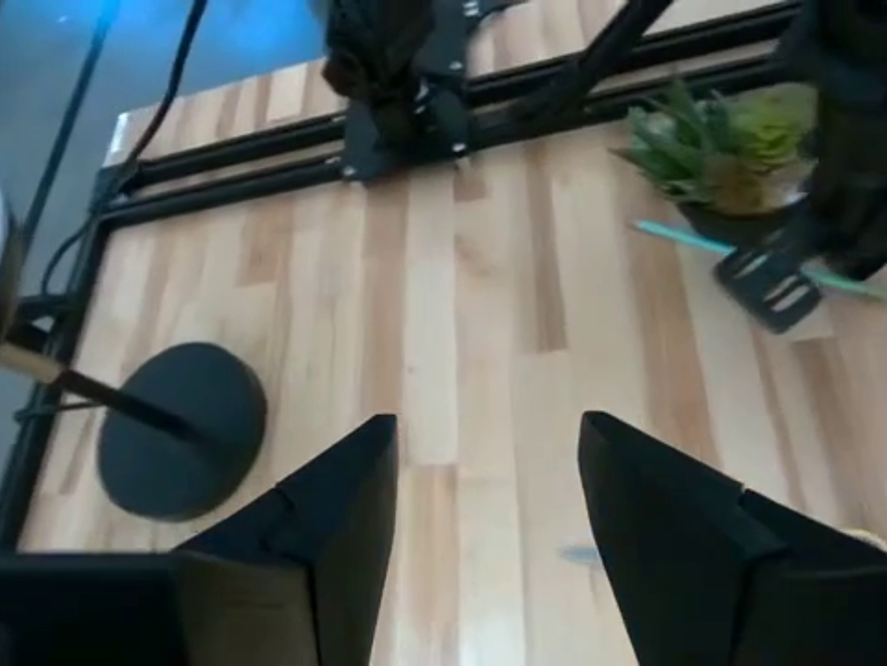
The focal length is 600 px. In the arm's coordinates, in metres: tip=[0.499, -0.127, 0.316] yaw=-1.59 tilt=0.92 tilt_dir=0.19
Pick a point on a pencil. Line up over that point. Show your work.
Pencil: at (686, 239)
Where the gripper would land: (591, 621)
Gap right in the picture ~ 0.108 m
Gap up in the picture ~ 0.262 m
Picture right, in the arm's axes = (cos(yaw), sin(yaw)) = (cos(-1.59), sin(-1.59)) = (-0.019, -1.000)
Picture up, in the arm's axes = (-sin(yaw), cos(yaw)) = (1.000, -0.019)
Move = gap right * picture right + gap up * picture up = 0.108 * (-0.019, -1.000) + 0.262 * (1.000, -0.019) = (0.260, -0.113) m
Target = tip + move = (0.499, -0.127) + (0.260, -0.113) = (0.759, -0.240) m
Distance to move = sqrt(0.260**2 + (-0.113)**2) = 0.283 m
Lined up before moving (within 0.02 m)? 0.283 >= 0.02, so no
